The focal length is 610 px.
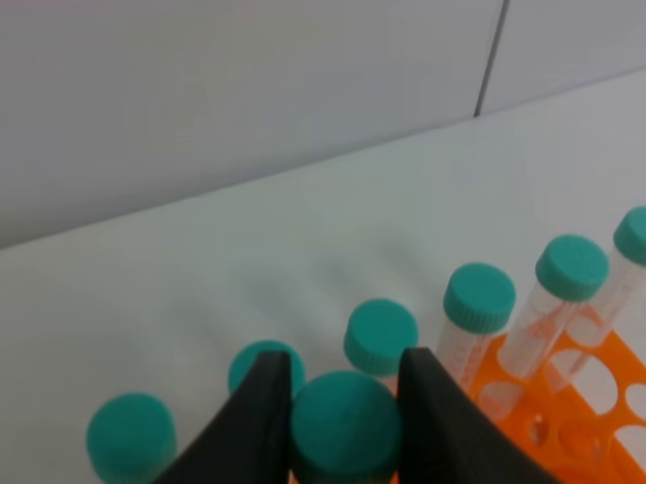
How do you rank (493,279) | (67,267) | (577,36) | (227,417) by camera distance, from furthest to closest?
(577,36), (67,267), (493,279), (227,417)

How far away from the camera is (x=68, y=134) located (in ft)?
1.006

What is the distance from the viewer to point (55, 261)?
0.325 meters

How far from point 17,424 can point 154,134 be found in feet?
0.512

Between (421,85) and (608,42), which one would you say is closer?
(421,85)

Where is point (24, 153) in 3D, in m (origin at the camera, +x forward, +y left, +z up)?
(0.303, 0.149, 0.045)

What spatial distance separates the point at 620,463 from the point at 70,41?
301 millimetres

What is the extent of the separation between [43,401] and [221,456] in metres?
0.223

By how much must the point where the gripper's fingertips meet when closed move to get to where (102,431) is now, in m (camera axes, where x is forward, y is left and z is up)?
(0.026, 0.058, -0.015)

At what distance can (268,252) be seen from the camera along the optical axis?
13.40 inches

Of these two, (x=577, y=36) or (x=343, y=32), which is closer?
(x=343, y=32)

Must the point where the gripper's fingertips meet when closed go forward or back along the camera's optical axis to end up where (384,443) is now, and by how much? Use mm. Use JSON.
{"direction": "back", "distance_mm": 22}

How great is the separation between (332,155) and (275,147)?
46mm

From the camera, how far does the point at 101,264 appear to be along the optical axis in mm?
326

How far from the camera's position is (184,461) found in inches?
3.25

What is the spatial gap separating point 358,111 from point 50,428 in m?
0.246

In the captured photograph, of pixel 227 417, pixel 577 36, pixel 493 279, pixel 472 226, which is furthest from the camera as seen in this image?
pixel 577 36

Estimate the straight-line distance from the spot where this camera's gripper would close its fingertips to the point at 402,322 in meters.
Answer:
0.052

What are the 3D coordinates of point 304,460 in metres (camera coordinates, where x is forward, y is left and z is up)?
(0.100, 0.004, -0.035)

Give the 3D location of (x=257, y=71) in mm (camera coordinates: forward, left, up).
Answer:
(330, 38, 94)

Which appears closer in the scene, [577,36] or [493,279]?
[493,279]

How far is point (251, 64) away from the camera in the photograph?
12.81 inches

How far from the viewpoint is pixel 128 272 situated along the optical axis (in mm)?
324

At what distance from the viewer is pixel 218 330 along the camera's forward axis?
1.000 ft

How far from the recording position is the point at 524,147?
42.2cm

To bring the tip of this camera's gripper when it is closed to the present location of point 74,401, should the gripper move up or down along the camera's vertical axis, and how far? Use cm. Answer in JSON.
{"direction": "down", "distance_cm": 3.9}

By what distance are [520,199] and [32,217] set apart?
285mm
